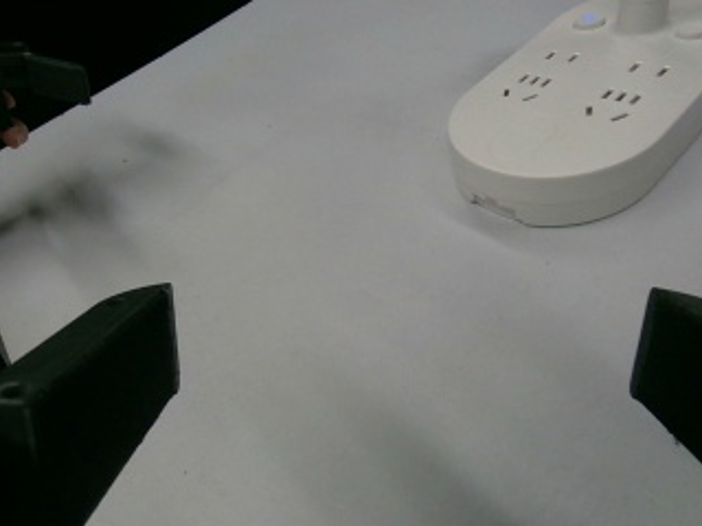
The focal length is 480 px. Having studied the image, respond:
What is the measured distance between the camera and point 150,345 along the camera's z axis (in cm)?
8.2

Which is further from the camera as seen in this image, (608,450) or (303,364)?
(303,364)

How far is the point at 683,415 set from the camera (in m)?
0.080

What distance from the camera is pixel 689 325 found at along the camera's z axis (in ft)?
0.254

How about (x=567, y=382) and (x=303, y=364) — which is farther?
(x=303, y=364)

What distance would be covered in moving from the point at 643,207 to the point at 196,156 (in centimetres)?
29.4

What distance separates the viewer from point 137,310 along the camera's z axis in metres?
0.079

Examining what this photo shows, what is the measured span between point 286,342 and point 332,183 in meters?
0.111

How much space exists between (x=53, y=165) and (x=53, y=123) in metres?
0.101

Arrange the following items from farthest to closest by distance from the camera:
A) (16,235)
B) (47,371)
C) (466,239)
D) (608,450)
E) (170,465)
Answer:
(16,235) > (466,239) > (170,465) > (608,450) > (47,371)

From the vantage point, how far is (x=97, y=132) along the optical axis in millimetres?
447

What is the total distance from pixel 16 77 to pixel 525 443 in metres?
0.356

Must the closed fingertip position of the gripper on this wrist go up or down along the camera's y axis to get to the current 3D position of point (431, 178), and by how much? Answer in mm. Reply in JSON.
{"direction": "up", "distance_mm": 53}

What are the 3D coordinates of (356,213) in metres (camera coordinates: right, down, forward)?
(0.003, -0.027, 0.261)

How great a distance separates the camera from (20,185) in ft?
1.364

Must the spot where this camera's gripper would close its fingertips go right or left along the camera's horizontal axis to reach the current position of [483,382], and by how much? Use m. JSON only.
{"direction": "right", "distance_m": 0.039}

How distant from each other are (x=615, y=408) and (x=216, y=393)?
0.515 feet

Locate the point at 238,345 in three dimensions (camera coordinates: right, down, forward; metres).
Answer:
(-0.053, 0.039, 0.225)

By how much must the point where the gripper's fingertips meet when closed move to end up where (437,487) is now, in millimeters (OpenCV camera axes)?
(19, 68, 45)

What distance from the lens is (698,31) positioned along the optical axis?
0.225m

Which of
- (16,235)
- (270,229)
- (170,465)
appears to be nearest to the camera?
(170,465)

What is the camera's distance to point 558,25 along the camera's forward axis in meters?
0.271

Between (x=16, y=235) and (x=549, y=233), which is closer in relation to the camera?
(x=549, y=233)

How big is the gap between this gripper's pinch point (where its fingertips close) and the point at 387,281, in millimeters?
110

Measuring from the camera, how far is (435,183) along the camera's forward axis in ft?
0.843

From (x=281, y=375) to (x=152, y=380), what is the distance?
12.8 cm

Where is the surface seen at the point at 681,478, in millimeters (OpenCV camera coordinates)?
(96, 63, 137)
